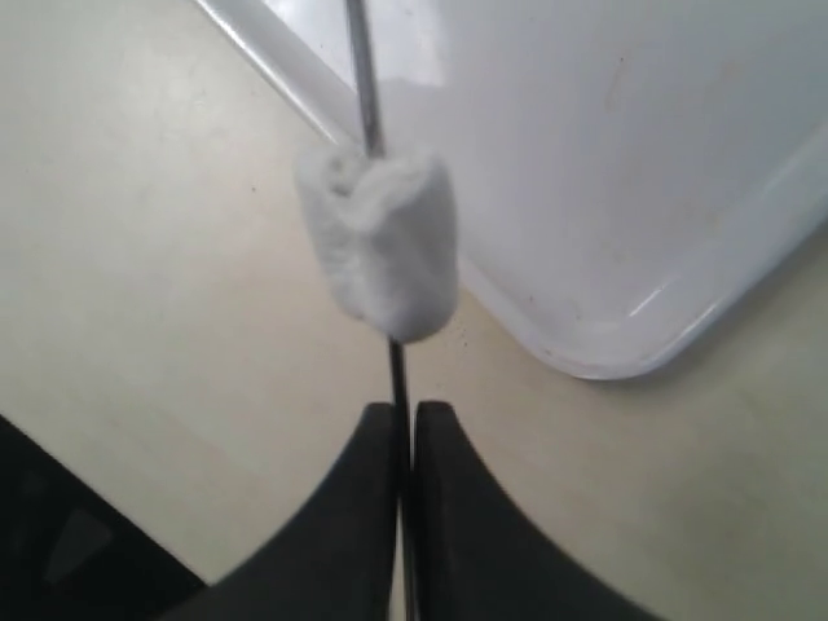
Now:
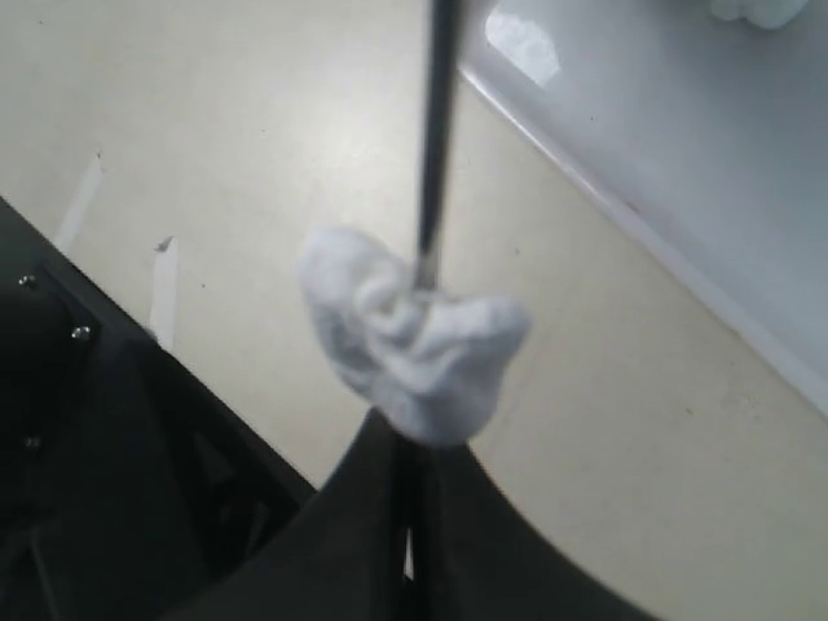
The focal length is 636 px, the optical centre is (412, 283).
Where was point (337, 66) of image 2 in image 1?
out of view
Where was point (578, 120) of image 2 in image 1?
[286, 24]
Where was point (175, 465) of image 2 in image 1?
out of view
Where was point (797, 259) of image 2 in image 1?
[482, 169]
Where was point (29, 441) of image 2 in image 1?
out of view
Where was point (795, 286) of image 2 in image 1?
[479, 196]
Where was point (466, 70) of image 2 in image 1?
out of view
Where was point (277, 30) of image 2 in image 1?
out of view
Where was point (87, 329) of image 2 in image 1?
out of view
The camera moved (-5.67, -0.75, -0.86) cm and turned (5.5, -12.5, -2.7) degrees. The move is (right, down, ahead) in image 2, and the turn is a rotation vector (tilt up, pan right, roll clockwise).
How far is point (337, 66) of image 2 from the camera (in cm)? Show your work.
In image 1: out of view, so can't triangulate
Estimated depth: about 33.5 cm
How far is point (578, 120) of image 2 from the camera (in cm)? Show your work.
In image 1: (286, 24)
Lens distortion: small
Corrected for the turn = (286, 24) rotated by (-5.5, 12.5, 2.7) degrees = (439, 94)
Shift in x = 439 - 578 = -139 px
Pixels from centre = 439 - 412 = 27 px
Depth = (focal length * move right - pixels from centre * move ahead) / shift = (636 * (-5.67) - 27 * (-0.86)) / (-139) = (-3606.12 - (-23.22)) / (-139) = -3582.9 / (-139) = 25.8 cm
